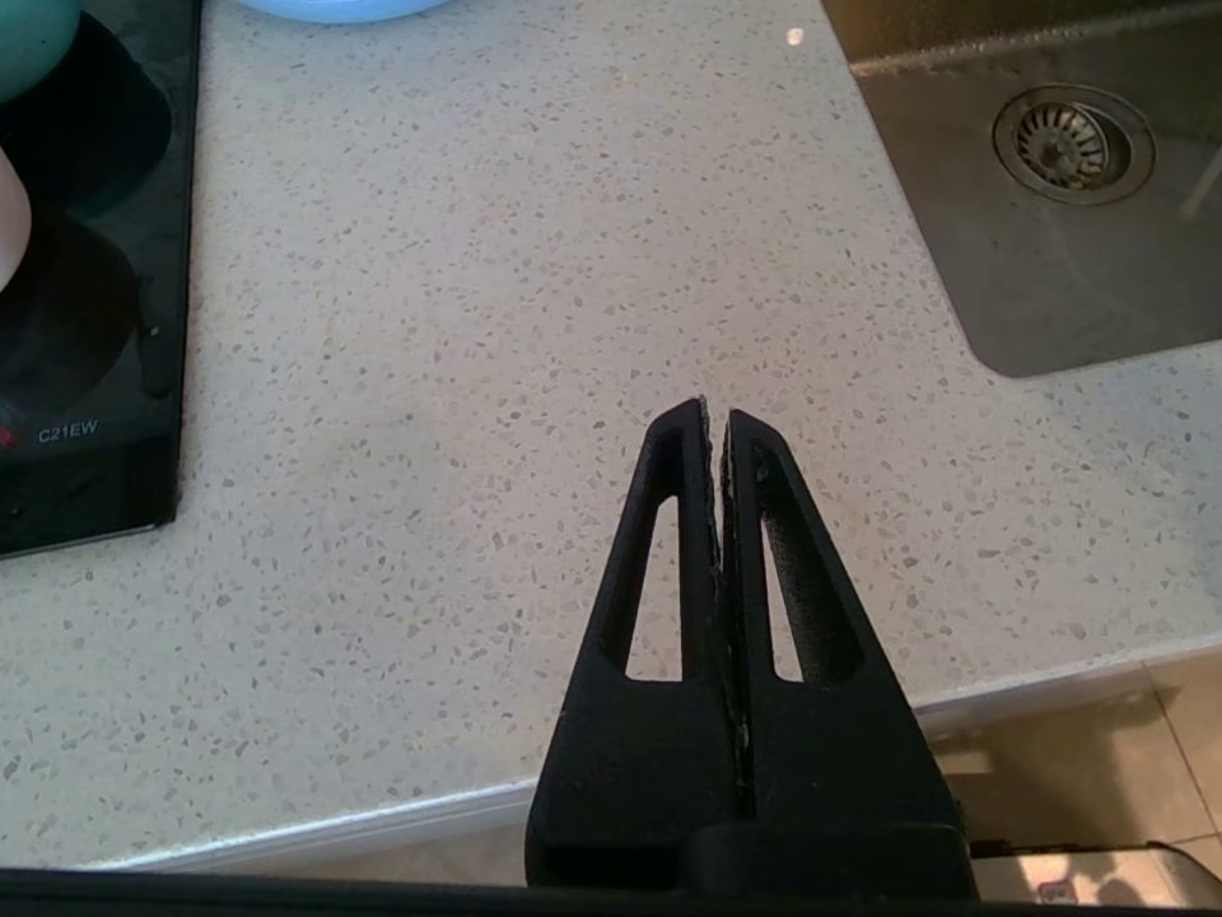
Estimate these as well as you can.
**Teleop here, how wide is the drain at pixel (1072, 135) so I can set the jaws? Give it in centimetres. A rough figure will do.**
6 cm.

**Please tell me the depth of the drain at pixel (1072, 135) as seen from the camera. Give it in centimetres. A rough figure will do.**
34 cm.

